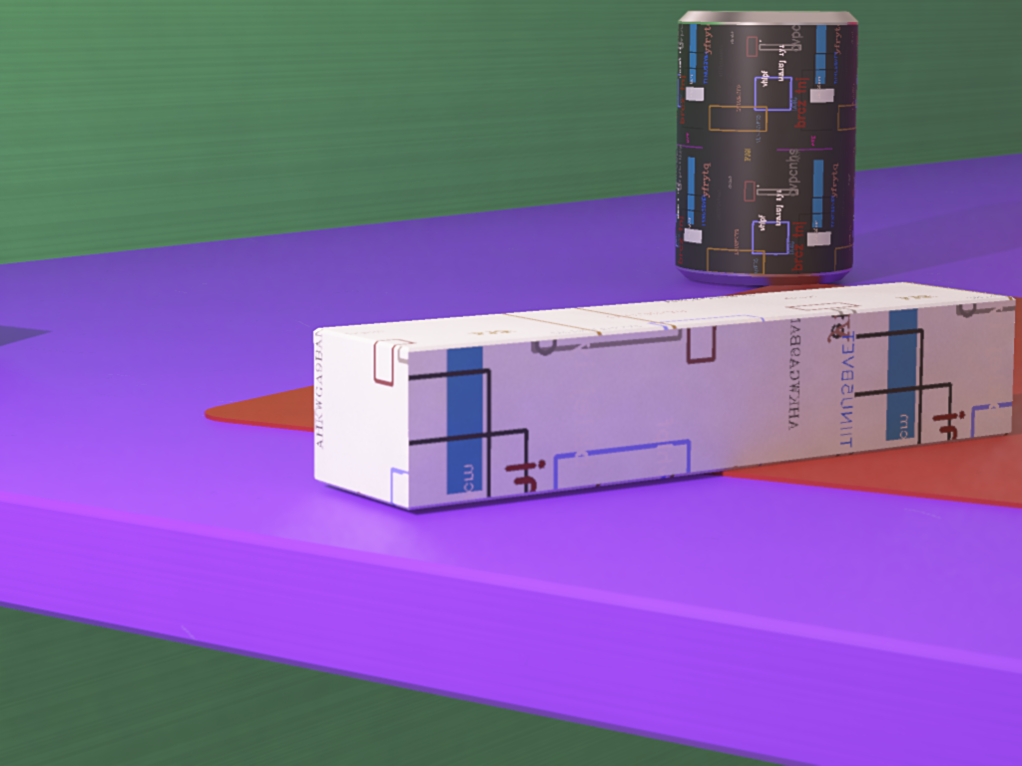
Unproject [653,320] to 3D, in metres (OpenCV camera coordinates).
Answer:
(0.035, -0.015, 0.654)

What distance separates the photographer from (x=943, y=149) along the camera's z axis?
186.7 cm

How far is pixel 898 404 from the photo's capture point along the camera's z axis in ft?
2.262

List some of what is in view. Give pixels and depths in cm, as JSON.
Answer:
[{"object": "box", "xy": [655, 389], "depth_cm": 64.4}]

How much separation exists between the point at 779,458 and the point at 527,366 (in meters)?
0.083

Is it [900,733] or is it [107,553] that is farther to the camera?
[107,553]

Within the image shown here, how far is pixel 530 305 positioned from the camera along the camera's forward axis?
39.88 inches

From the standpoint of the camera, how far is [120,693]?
4.075 ft

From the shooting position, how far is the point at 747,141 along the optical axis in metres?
1.061

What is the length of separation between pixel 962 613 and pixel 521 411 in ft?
0.467

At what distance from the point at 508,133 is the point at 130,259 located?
0.330m

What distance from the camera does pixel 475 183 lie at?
142.9cm

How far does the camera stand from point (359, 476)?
2.051 ft

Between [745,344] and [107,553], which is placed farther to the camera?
[745,344]

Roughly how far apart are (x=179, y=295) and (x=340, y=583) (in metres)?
0.484

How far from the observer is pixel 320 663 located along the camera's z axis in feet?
1.901

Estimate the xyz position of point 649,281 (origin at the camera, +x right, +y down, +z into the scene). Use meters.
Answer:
(0.057, -0.042, 1.097)
